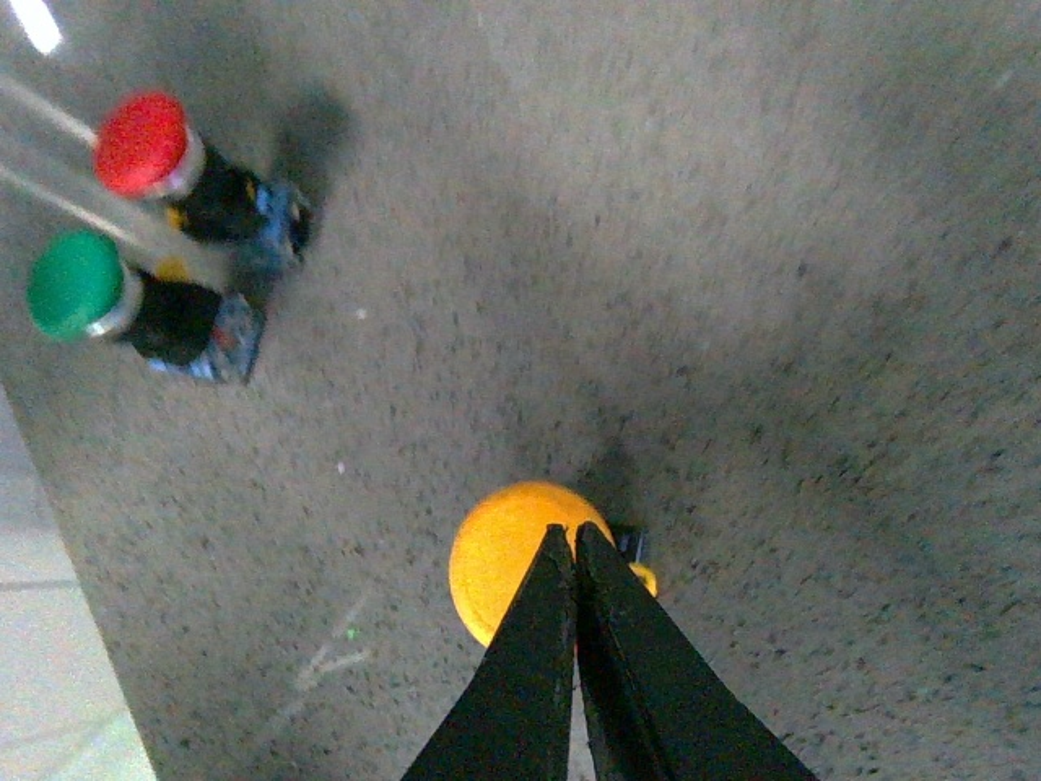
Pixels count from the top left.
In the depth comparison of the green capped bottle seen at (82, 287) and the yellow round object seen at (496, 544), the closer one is the yellow round object.
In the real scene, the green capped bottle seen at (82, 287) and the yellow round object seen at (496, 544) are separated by 18cm, point to point.
